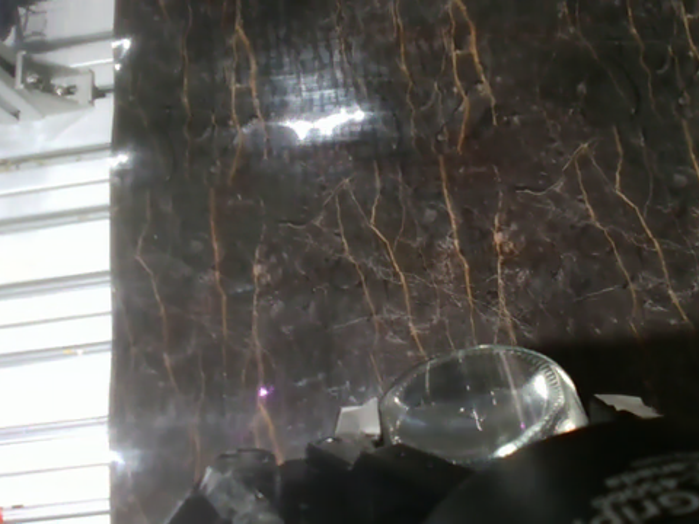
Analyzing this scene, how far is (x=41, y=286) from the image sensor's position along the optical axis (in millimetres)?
425

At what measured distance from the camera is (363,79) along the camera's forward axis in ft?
1.420

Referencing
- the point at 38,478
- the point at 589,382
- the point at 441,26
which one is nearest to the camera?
the point at 589,382

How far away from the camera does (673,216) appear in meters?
0.379

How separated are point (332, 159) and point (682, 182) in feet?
0.689

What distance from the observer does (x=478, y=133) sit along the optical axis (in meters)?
0.410

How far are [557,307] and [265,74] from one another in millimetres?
241

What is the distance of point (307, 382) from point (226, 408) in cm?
4.9

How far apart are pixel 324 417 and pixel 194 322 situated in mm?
98

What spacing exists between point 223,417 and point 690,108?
334 millimetres

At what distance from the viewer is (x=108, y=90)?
1.518 ft

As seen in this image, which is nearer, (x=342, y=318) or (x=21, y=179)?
(x=342, y=318)

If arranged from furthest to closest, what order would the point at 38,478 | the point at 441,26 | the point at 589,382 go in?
the point at 441,26 > the point at 38,478 > the point at 589,382

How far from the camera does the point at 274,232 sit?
0.410 meters

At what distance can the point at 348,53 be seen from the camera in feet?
1.444

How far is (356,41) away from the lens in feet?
1.451

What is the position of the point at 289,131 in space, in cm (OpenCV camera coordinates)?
(-3.9, -8.4, 42.9)

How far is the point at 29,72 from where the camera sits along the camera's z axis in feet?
1.455

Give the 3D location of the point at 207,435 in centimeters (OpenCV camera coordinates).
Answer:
(-8.1, 9.9, 37.9)

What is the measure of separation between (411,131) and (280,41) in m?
0.114

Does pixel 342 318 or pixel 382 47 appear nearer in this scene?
pixel 342 318

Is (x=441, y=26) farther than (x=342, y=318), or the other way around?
(x=441, y=26)

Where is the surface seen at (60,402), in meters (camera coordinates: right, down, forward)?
(-0.172, 0.084, 0.399)
